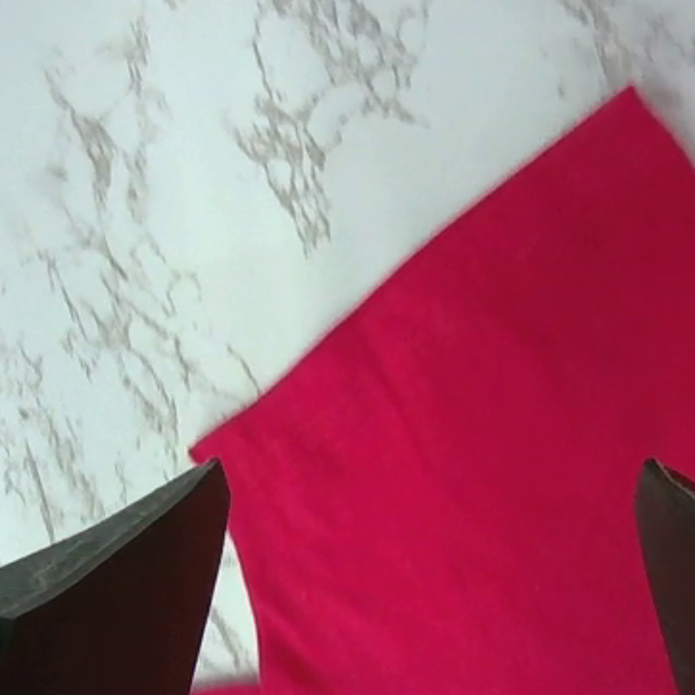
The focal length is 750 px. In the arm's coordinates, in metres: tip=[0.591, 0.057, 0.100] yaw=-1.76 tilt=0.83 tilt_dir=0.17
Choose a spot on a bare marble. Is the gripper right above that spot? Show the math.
Bare marble: at (137, 146)
Where the gripper would land: (527, 424)
Gap right in the image: about -0.140 m
Gap up in the image: about 0.091 m
Image right, in the arm's axes = (cos(yaw), sin(yaw)) = (cos(-1.76), sin(-1.76)) = (-0.188, -0.982)
Image up, in the arm's axes = (-sin(yaw), cos(yaw)) = (0.982, -0.188)
Move = gap right * image right + gap up * image up = -0.140 * (-0.188, -0.982) + 0.091 * (0.982, -0.188) = (0.116, 0.120) m
Goal = tip + move = (0.591, 0.057) + (0.116, 0.120) = (0.707, 0.177) m
Length of the move = sqrt(0.116^2 + 0.120^2) = 0.167 m
Lined up (within 0.02 m)? 0.167 >= 0.02, so no
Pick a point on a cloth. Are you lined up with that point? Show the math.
Cloth: at (465, 676)
Where the gripper would land: (527, 424)
Gap right in the image: about -0.020 m
Gap up in the image: about -0.084 m
Image right, in the arm's axes = (cos(yaw), sin(yaw)) = (cos(-1.76), sin(-1.76)) = (-0.188, -0.982)
Image up, in the arm's axes = (-sin(yaw), cos(yaw)) = (0.982, -0.188)
Move = gap right * image right + gap up * image up = -0.020 * (-0.188, -0.982) + (-0.084) * (0.982, -0.188) = (-0.079, 0.035) m
Goal = tip + move = (0.591, 0.057) + (-0.079, 0.035) = (0.512, 0.092) m
Length of the move = sqrt((-0.079)^2 + 0.035^2) = 0.086 m
Lined up (within 0.02 m)? 0.086 >= 0.02, so no
